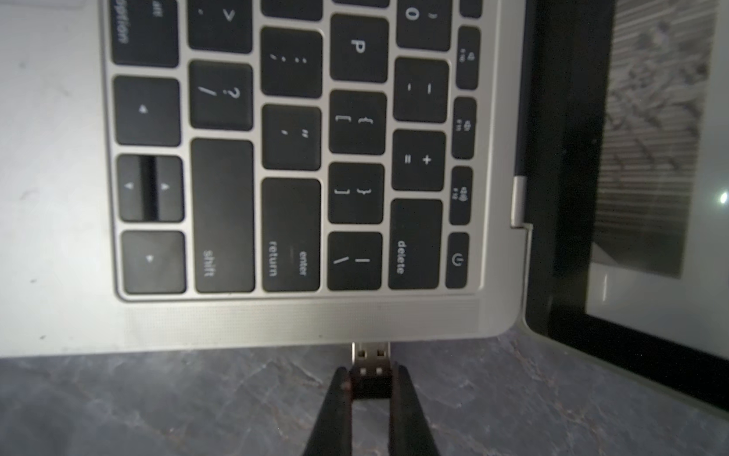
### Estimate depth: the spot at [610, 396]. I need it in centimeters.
11.7 cm.

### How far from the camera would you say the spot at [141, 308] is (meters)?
0.081 m.

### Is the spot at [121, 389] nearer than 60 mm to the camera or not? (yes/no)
No.

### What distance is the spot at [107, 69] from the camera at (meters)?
0.070 m.

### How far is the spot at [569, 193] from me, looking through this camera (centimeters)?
8.2 cm.

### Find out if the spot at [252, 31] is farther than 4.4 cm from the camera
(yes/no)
Yes.

